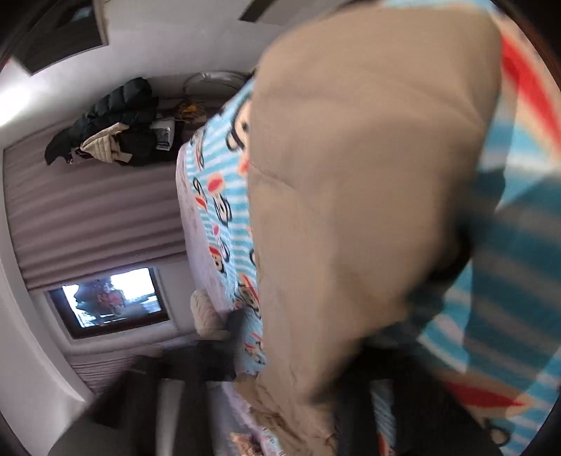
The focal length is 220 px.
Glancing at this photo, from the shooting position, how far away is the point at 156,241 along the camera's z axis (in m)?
1.627

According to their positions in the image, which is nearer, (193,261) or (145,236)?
(193,261)

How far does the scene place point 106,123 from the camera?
91.5 cm

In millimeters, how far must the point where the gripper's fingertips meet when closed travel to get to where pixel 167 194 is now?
1775

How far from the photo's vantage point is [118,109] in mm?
893

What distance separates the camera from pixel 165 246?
1670 millimetres

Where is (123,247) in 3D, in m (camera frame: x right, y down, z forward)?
(-1.260, 0.064, 1.488)

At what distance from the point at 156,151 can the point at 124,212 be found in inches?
22.22

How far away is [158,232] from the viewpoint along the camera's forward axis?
5.334 feet

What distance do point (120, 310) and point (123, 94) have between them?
203.7cm

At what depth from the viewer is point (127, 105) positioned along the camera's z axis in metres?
0.913

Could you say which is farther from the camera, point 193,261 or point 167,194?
point 167,194

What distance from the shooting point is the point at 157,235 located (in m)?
1.624

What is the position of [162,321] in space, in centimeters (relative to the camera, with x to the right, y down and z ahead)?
(-122.8, 89.6, 200.9)

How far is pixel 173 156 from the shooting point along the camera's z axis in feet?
4.935

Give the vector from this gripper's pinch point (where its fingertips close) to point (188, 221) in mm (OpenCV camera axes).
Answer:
(-370, -115, 740)

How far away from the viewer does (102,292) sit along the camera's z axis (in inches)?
65.39

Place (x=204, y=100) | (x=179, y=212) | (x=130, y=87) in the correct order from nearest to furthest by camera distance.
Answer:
(x=130, y=87) → (x=204, y=100) → (x=179, y=212)

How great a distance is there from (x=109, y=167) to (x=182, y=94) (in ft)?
2.705

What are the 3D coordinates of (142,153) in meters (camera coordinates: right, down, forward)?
(-0.936, -0.613, 1.229)

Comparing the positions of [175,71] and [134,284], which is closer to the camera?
[175,71]

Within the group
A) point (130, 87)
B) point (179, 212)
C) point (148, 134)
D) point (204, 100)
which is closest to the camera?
point (130, 87)

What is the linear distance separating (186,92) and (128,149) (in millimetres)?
604

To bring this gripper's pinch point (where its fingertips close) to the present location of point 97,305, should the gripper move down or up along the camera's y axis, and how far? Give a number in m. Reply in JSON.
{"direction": "down", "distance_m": 0.664}

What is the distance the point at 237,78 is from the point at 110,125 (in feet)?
3.060

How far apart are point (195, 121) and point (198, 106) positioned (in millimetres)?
153
